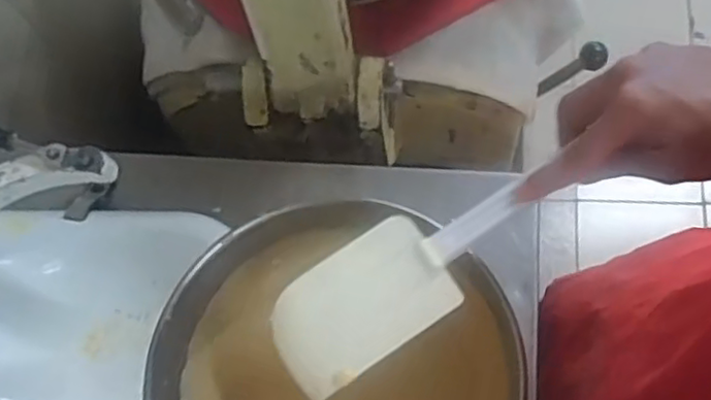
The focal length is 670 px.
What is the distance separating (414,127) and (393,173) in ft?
0.60

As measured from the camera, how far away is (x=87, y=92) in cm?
111.2

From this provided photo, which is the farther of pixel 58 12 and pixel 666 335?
pixel 58 12

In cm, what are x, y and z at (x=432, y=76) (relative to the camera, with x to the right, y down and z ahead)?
(9.5, -14.2, 80.2)

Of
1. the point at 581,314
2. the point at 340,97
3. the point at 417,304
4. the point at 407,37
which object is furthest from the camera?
the point at 407,37

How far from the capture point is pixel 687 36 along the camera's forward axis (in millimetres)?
1610

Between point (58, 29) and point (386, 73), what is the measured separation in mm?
590

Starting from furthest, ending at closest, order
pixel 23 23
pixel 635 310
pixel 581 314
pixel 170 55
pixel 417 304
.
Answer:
1. pixel 23 23
2. pixel 170 55
3. pixel 581 314
4. pixel 635 310
5. pixel 417 304

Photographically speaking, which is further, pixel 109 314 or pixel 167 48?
pixel 167 48

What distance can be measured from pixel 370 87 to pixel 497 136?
25.5 centimetres

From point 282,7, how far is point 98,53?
639 millimetres

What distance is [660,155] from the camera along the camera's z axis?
14.18 inches

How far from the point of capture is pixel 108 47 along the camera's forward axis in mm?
1172

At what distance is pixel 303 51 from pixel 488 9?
0.29 meters

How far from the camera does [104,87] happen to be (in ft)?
3.77

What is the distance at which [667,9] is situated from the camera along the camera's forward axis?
162.3 cm

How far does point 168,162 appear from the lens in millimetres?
736

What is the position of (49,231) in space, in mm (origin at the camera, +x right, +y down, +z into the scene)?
(-287, 34, 692)

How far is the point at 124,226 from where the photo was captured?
689 mm

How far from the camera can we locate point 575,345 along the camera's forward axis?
609mm

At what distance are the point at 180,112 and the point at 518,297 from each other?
0.50 metres

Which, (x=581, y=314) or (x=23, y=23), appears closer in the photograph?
(x=581, y=314)

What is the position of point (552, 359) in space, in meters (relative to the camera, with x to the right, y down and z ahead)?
(0.206, 0.166, 0.664)
